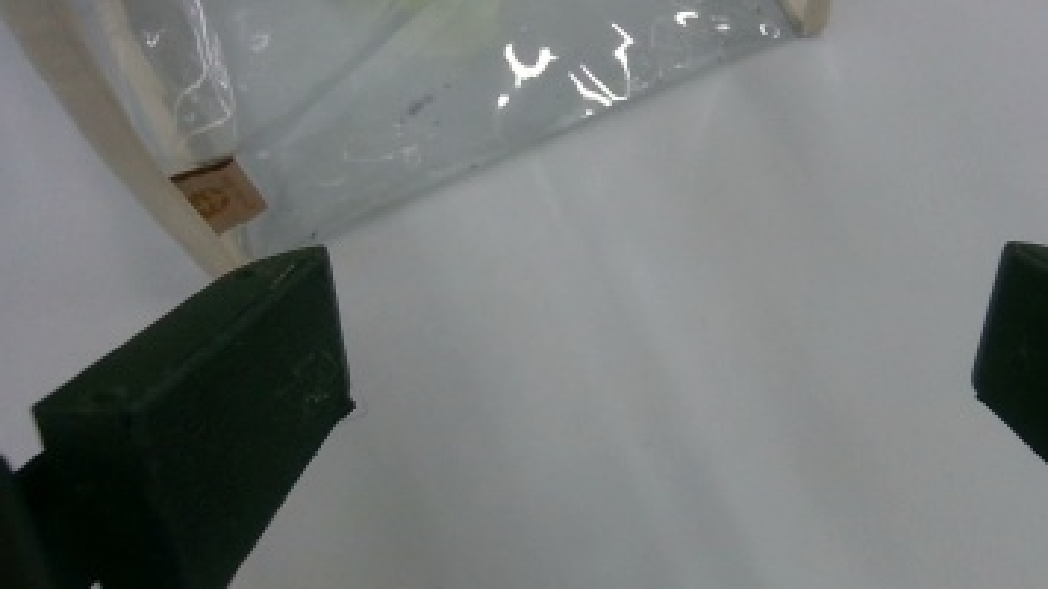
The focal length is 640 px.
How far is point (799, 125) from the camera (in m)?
0.249
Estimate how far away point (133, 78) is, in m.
0.253
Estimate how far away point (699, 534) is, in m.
0.214
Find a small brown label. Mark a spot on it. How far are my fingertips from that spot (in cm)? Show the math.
Where the fingertips would meet: pixel (664, 328), depth: about 11.2 cm
Small brown label: pixel (222, 195), depth: about 19.4 cm
Ahead = object depth - fingertip depth = 19.4 - 11.2 = 8.2 cm
Right of the fingertips: about -12.8 cm
Down from the fingertips: about -3.4 cm
Distance = sqrt(ahead^2 + right^2 + down^2) = sqrt(8.2^2 + (-12.8)^2 + (-3.4)^2) = 15.6 cm
